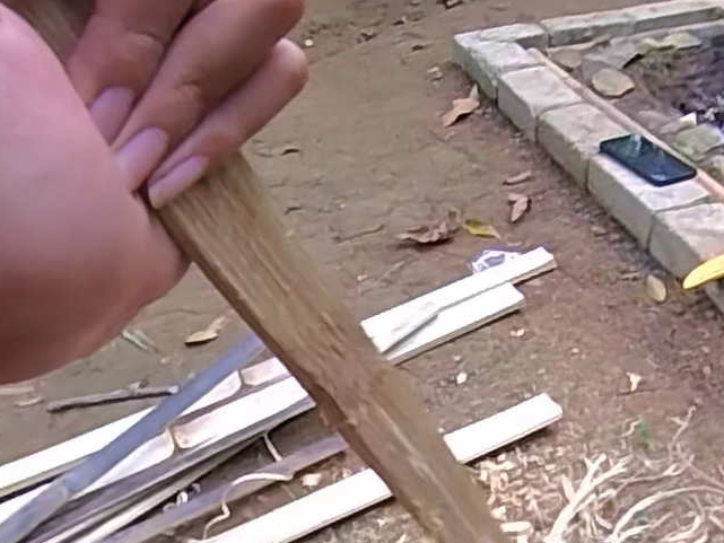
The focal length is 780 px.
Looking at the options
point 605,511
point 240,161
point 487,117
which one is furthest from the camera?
point 487,117

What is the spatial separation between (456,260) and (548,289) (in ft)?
0.513

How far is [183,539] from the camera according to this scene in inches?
30.75

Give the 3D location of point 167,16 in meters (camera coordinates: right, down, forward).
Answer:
(-0.035, -0.046, 0.141)

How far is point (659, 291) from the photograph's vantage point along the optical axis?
1030 mm

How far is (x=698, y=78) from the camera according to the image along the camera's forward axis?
1709 millimetres

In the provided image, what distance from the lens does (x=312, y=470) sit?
0.835 meters

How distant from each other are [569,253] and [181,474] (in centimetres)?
66.1

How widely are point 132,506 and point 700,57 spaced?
1559 mm

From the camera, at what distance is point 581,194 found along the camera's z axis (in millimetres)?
1319

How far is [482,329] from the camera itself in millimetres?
1023

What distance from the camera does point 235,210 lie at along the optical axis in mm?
174

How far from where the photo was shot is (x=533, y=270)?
1123 millimetres

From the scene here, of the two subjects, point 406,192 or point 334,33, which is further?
point 334,33

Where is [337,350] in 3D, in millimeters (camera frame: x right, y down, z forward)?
(-7, 21, 205)

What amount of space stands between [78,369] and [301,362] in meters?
0.936

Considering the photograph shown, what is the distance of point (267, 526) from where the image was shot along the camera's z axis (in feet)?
2.516

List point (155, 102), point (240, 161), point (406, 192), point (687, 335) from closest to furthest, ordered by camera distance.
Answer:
point (155, 102), point (240, 161), point (687, 335), point (406, 192)

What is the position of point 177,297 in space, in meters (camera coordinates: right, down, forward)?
(-0.275, 0.039, 1.166)

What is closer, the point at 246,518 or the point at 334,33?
the point at 246,518

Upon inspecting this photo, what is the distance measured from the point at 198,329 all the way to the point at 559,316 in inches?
19.91

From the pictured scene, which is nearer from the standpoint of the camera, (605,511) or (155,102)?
(155,102)

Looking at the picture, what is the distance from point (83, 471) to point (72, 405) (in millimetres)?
210
